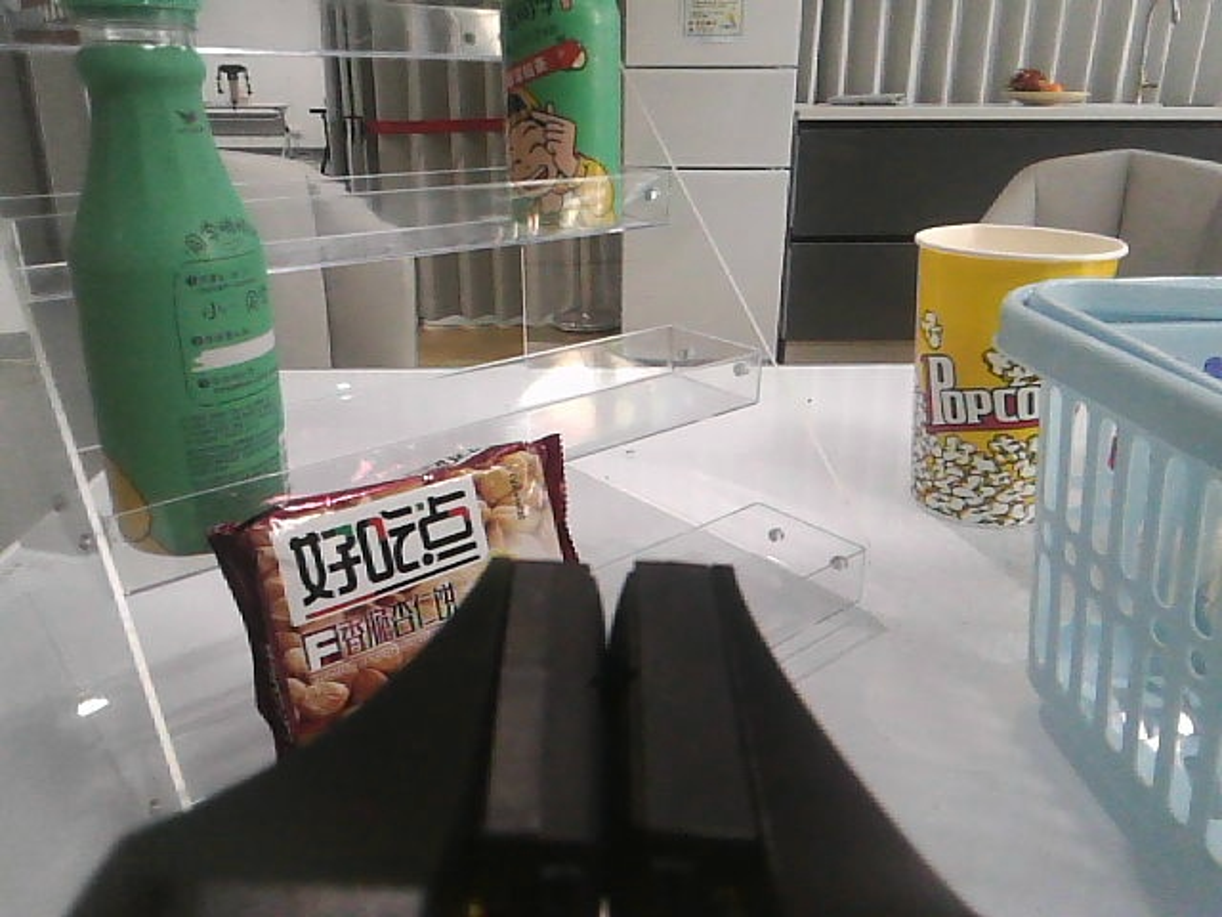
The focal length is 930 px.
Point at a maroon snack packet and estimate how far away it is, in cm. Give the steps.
Pixel: (346, 577)
Edges: (249, 637), (572, 543)
Size in the image = sqrt((572 - 249)^2 + (637 - 543)^2) = 336 px
Physical size: about 13.2 cm
Distance = focal length * physical size / size in the image = 930 * 13.2 / 336 = 36.5 cm
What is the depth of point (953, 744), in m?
0.406
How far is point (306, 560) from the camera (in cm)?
32.8
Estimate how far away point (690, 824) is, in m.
0.069
